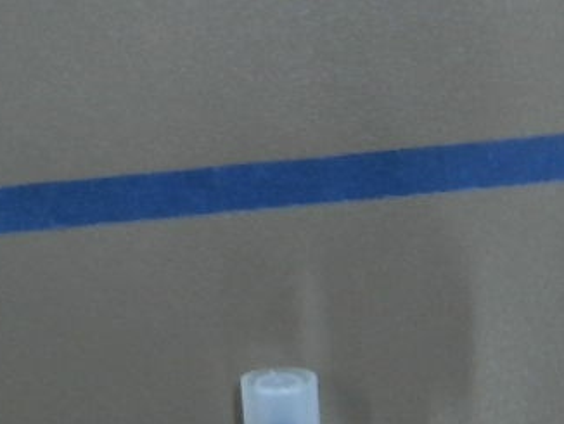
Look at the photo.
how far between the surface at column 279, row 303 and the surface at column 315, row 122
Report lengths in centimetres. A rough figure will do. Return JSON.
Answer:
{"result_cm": 4}
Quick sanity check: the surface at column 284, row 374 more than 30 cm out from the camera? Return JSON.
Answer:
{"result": false}
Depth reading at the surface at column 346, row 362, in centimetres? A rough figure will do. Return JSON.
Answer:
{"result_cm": 18}
